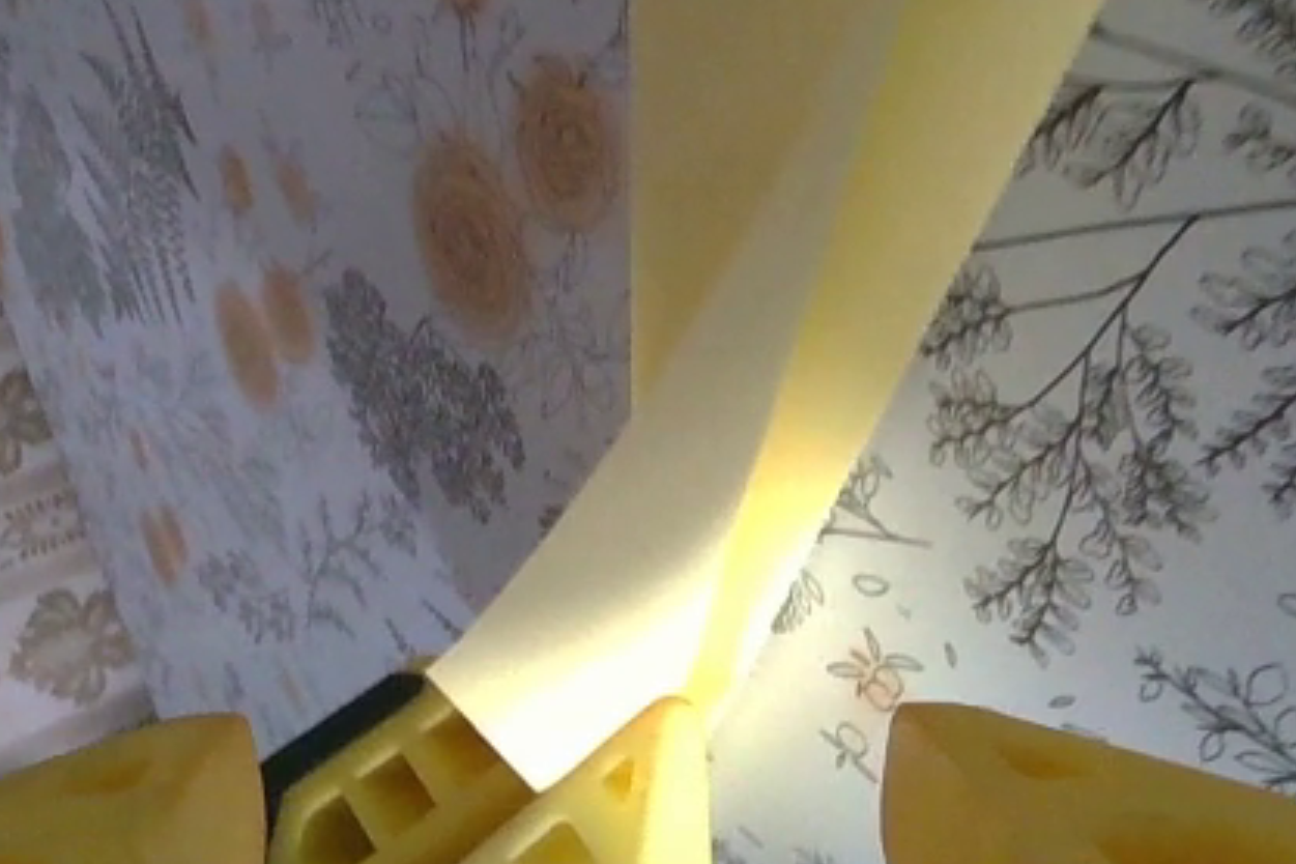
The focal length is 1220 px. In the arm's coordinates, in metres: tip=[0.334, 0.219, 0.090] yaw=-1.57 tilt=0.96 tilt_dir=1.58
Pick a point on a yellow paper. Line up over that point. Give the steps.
Yellow paper: at (787, 290)
Spot straight below the gripper: (1144, 444)
Offset right in the image ≈ -0.031 m
Offset up in the image ≈ 0.015 m
Image right, in the arm's axes = (cos(yaw), sin(yaw)) = (cos(-1.57), sin(-1.57)) = (0.001, -1.000)
Image up, in the arm's axes = (-sin(yaw), cos(yaw)) = (1.000, 0.001)
Move = offset right × image right + offset up × image up = -0.031 × (0.001, -1.000) + 0.015 × (1.000, 0.001) = (0.015, 0.031) m
Goal = tip + move = (0.334, 0.219) + (0.015, 0.031) = (0.349, 0.250) m
Distance to move = √(0.015² + 0.031²) = 0.034 m
Lined up before the move (within 0.02 m)? 0.034 ≥ 0.02, so no
